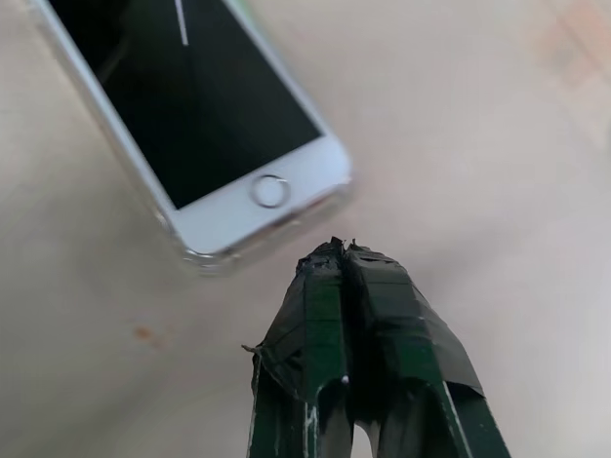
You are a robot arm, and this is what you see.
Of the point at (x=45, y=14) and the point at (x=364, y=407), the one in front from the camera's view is the point at (x=364, y=407).
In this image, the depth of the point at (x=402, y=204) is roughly 0.135 m.
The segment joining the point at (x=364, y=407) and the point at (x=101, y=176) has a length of 0.096 m.
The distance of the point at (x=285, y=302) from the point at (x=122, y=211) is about 0.064 m.
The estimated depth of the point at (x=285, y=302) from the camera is 0.075 m.
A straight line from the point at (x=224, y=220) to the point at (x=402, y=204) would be 0.063 m long.
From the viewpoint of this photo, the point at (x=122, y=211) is 0.111 m away.
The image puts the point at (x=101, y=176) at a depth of 0.112 m.
